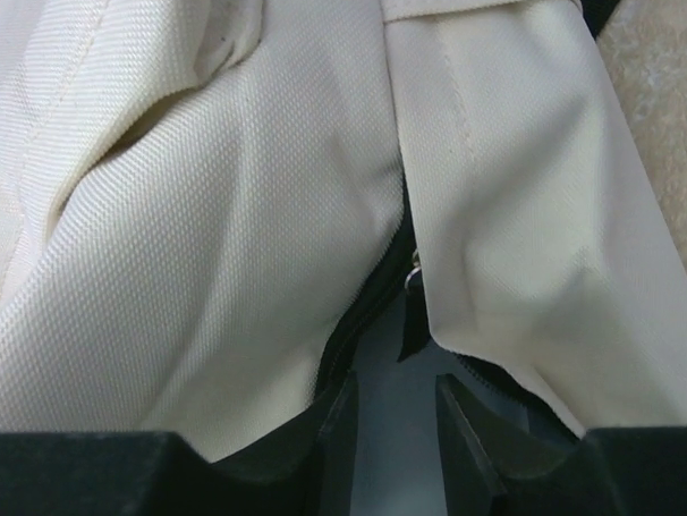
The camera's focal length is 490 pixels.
(1) I need to center on the bag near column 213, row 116. Shift left or right?
Solution: left
(2) How far does the hand need to go straight ahead to be even with the bag, in centimeters?
Solution: about 0.9 cm
